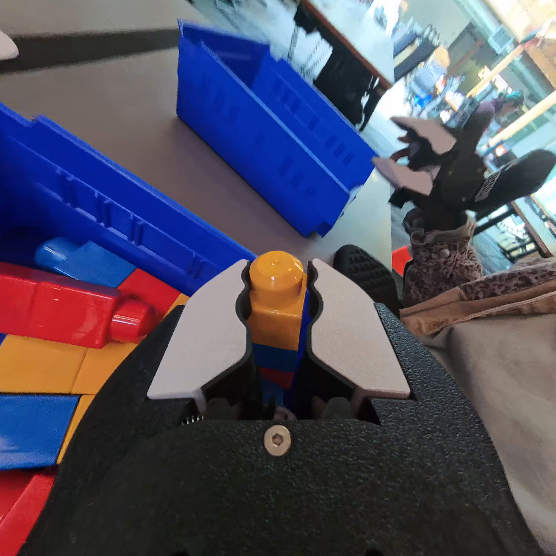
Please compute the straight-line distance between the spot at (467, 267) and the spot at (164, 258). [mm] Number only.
435

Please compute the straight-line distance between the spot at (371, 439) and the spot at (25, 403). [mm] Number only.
170

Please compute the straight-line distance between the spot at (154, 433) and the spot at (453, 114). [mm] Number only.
6639

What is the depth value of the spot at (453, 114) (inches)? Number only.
182.5

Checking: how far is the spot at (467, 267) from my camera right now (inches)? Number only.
14.6

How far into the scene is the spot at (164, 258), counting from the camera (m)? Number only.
0.179

